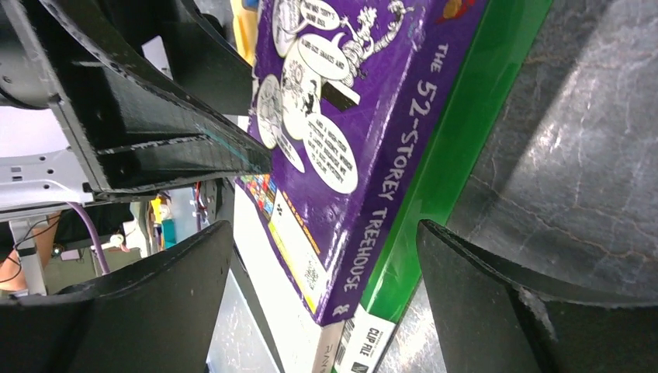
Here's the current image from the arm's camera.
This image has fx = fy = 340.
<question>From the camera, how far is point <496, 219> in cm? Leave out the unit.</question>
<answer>14.1</answer>
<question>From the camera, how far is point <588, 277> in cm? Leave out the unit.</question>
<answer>11.6</answer>
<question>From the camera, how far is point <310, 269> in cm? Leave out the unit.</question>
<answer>16.1</answer>
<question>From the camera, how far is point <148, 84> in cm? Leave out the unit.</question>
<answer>14.1</answer>
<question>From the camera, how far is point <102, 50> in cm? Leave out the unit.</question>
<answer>12.8</answer>
